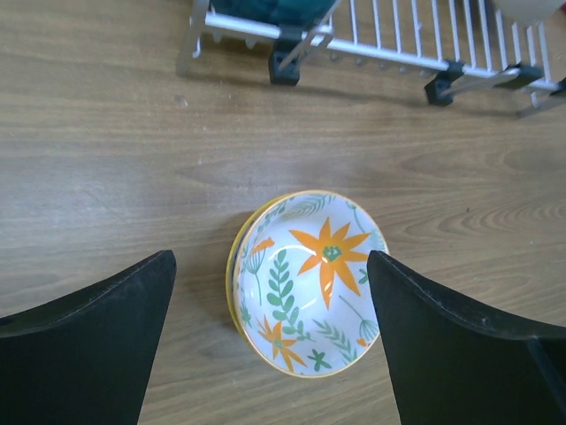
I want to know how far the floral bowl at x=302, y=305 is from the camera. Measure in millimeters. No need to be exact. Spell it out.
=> two hundred sixty-eight millimetres
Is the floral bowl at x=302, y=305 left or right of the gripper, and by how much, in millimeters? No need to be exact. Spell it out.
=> nineteen millimetres right
